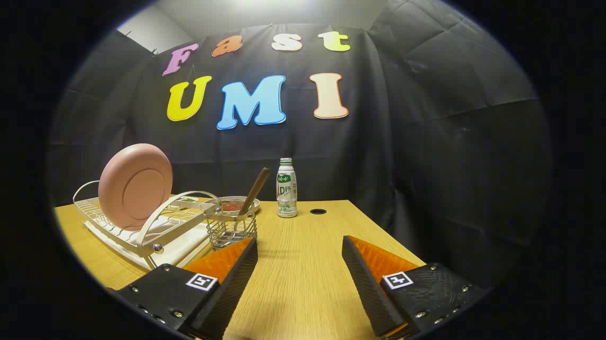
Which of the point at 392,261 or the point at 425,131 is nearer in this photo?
the point at 392,261

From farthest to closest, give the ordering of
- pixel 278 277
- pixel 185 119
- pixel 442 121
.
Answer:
pixel 185 119 > pixel 442 121 > pixel 278 277

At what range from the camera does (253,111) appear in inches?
30.50

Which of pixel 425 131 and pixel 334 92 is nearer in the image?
pixel 425 131

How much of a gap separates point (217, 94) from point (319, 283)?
1.013 m

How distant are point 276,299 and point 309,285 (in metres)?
0.055

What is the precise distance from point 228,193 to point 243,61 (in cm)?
87.3

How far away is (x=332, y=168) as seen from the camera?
0.759 m

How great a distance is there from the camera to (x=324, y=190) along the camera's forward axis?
0.755m

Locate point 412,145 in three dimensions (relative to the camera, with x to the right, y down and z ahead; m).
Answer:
(0.465, -0.121, 0.624)

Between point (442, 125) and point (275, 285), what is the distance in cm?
72.4

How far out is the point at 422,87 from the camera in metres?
0.520

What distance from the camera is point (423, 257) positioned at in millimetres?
498

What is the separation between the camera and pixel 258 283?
186 millimetres

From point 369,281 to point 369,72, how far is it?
103.6 centimetres

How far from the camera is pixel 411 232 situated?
0.599 m

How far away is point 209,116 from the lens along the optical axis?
0.776 metres

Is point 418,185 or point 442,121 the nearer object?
point 442,121

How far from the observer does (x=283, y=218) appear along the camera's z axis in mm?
496

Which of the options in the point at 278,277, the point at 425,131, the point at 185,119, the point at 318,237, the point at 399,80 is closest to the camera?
the point at 278,277

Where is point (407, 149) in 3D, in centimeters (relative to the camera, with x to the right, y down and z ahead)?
(45.4, -10.5, 64.9)

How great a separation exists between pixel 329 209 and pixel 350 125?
453 mm

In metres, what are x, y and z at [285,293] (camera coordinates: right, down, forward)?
(-0.023, 0.184, 0.167)
